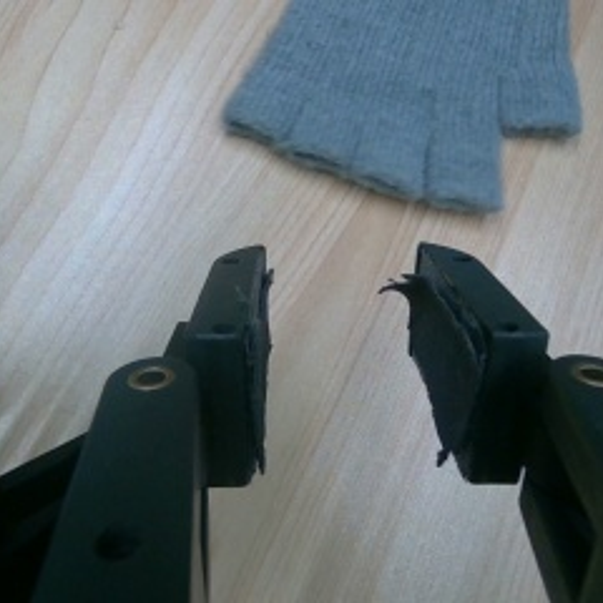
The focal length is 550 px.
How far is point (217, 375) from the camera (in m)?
0.081
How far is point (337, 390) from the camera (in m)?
0.153
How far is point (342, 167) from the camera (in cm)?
17.9
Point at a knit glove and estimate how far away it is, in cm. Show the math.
Location: (383, 91)
Edge pixels: (227, 105), (579, 105)
Size in pixels = 579 - 227 = 352 px
Physical size ~ 12.7 cm
Depth = focal length * physical size / size in pixels = 550 * 12.7 / 352 = 19.8 cm
